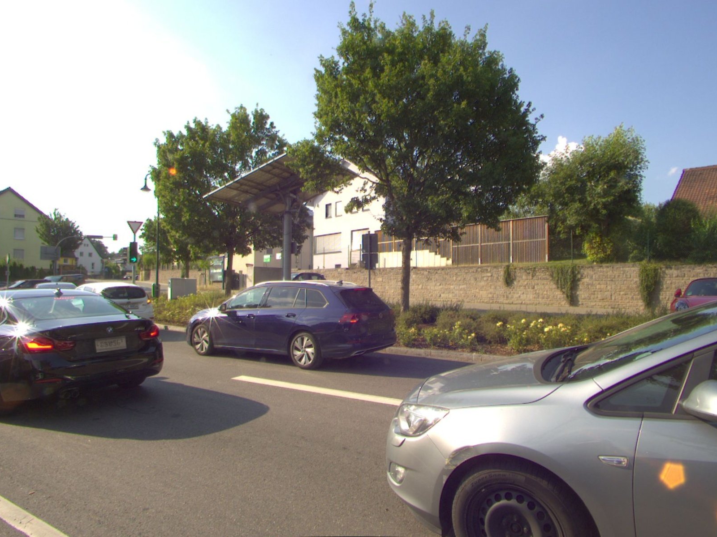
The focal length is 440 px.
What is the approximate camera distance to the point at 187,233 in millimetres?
16954

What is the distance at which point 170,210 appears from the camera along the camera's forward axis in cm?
1693

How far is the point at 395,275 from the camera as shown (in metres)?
29.6

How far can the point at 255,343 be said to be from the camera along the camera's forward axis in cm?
794

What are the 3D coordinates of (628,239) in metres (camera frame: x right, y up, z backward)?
(14.64, 1.53, -24.23)

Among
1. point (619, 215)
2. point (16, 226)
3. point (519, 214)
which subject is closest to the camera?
point (619, 215)

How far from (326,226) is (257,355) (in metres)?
34.8

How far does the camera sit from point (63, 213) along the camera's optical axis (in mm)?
54893

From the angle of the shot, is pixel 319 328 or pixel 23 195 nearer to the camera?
pixel 319 328

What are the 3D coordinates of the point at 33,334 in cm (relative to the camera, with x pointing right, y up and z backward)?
(-358, -70, -477)

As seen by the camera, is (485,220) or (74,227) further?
(74,227)

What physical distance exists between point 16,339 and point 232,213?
14.2 m

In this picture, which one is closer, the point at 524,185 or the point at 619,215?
the point at 524,185

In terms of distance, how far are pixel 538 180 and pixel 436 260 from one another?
1961 centimetres

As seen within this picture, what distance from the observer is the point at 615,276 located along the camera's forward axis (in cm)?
1982

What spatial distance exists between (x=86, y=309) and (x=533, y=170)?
890 centimetres

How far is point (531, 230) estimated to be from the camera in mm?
25095

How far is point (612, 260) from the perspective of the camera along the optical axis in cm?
2147

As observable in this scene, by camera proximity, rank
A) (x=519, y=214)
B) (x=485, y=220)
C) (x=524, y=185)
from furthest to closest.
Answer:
(x=519, y=214) > (x=485, y=220) > (x=524, y=185)

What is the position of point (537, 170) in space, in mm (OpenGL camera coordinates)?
(3916, 2069, -9784)

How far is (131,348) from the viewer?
533 cm

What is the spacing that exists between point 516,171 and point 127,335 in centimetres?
790

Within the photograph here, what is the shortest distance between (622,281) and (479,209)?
1235cm
